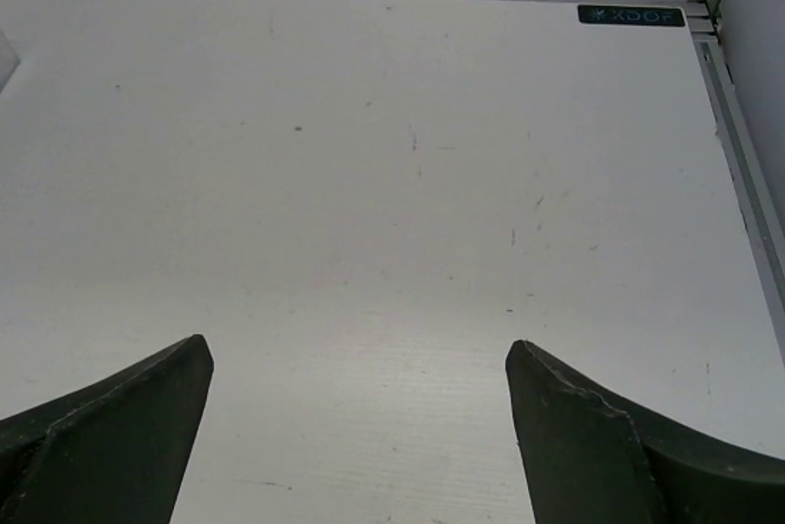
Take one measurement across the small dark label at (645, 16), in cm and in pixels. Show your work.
True size: about 11.0 cm
Edges: (578, 14), (684, 18)
Apparent size = sqrt((684 - 578)^2 + (18 - 14)^2) = 106 px
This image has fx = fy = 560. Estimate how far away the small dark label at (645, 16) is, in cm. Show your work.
Distance from the camera = focal length * true size / apparent size = 560 * 11.0 / 106 = 58.1 cm
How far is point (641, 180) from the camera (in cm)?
47.8
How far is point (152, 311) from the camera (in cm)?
43.6
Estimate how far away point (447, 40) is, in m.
0.584
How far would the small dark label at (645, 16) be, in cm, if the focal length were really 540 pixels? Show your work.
Distance from the camera = focal length * true size / apparent size = 540 * 11.0 / 106 = 56.0 cm
